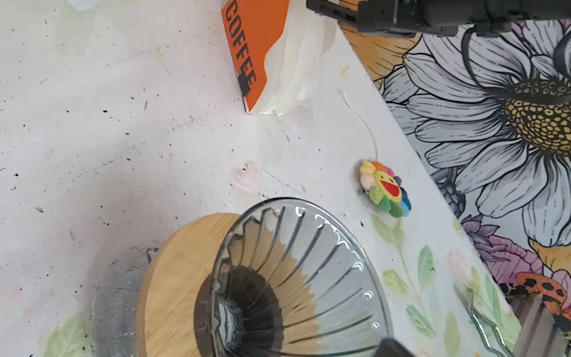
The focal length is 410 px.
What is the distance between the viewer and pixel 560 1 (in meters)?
0.265

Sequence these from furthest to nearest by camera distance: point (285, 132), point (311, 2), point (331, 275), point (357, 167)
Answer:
point (357, 167) > point (285, 132) > point (311, 2) > point (331, 275)

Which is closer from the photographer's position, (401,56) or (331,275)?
(331,275)

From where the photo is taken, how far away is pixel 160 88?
38.1 cm

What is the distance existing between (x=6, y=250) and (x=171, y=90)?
0.204m

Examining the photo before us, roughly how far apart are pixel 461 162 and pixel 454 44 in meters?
0.163

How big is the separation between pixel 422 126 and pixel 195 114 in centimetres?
41.3

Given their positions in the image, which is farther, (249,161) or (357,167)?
(357,167)

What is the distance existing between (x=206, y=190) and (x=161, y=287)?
0.170 m

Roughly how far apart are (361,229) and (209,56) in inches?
9.93

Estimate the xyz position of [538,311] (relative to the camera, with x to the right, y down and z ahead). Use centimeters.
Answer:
(33.0, 16.4, 70.4)

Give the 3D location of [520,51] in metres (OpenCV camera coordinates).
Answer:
(0.278, -0.151, 0.592)

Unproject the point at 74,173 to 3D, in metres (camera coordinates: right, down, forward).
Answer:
(-0.170, -0.002, 0.304)

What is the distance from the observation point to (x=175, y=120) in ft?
1.258

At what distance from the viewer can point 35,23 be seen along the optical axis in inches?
12.28

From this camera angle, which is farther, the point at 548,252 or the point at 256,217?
the point at 548,252

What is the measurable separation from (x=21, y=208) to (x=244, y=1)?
298 mm

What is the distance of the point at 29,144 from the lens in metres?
0.284

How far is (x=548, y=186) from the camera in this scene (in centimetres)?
64.7

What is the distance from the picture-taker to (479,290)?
24.55 inches

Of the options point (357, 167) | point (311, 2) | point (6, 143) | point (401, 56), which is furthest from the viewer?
point (401, 56)

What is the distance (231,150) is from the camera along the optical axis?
0.418 metres

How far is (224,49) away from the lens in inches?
17.92
